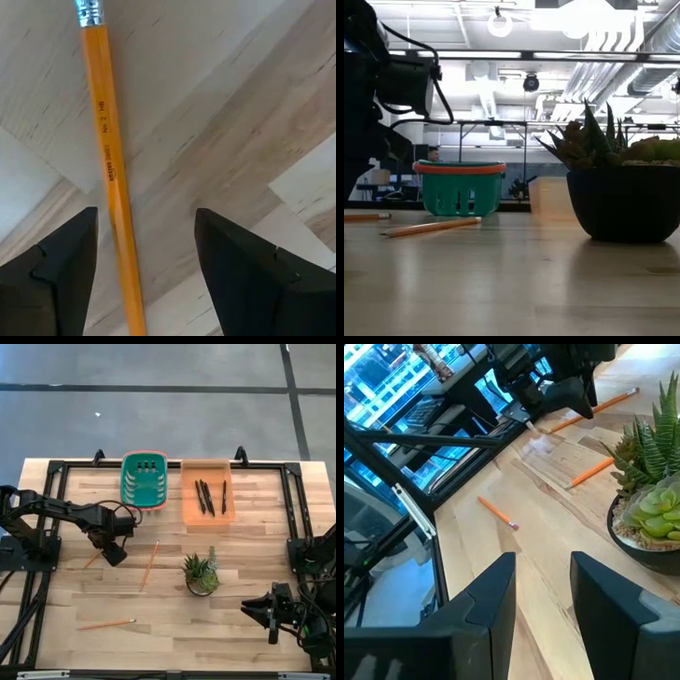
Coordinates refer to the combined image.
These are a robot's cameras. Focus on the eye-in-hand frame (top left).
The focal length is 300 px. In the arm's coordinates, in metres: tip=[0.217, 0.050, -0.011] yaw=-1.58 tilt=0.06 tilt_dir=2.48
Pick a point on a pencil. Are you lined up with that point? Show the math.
Pencil: pixel (108, 150)
Spot straight below the gripper: (151, 212)
Error right in the image ≈ -0.015 m
Error up in the image ≈ 0.028 m
Image right, in the arm's axes = (cos(yaw), sin(yaw)) = (cos(-1.58), sin(-1.58)) = (-0.009, -1.000)
Image up, in the arm's axes = (-sin(yaw), cos(yaw)) = (1.000, -0.009)
Move = error right · image right + error up · image up = -0.015 · (-0.009, -1.000) + 0.028 · (1.000, -0.009) = (0.028, 0.015) m
New position = tip + move = (0.217, 0.050) + (0.028, 0.015) = (0.245, 0.065) m
Length of the move = √(0.028² + 0.015²) = 0.032 m
Lined up (within 0.02 m)? 0.032 ≥ 0.02, so no
